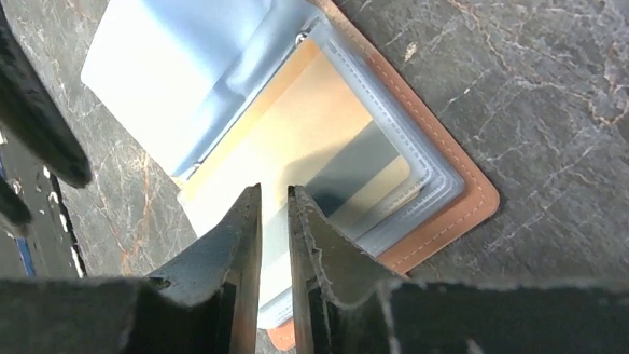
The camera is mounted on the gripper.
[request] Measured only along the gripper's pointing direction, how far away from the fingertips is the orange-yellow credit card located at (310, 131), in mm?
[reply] 17 mm
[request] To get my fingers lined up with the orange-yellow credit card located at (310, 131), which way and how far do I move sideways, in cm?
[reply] 1.2 cm right
